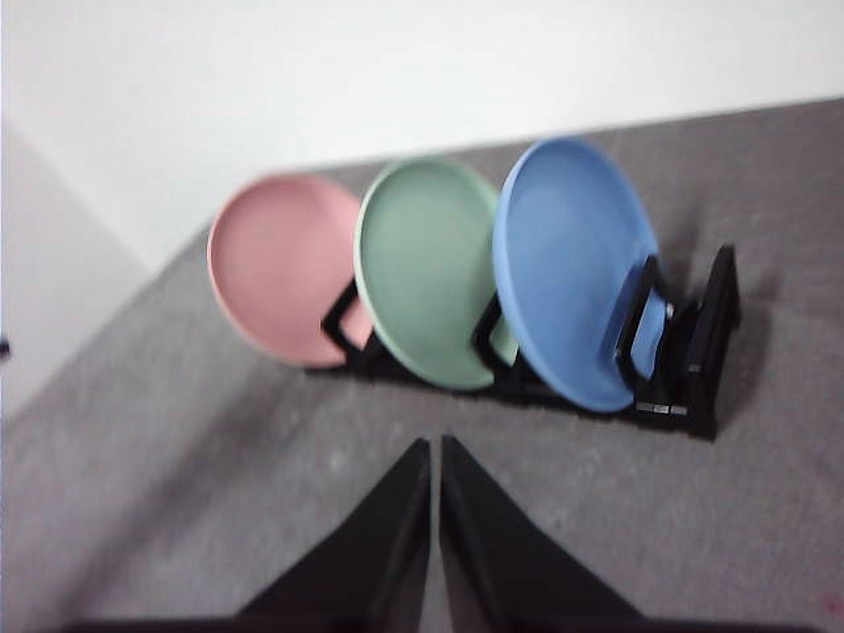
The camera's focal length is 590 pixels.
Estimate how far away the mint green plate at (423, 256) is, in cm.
49.8
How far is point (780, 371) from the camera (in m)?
0.426
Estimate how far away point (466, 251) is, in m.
0.529
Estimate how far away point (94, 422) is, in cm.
72.6
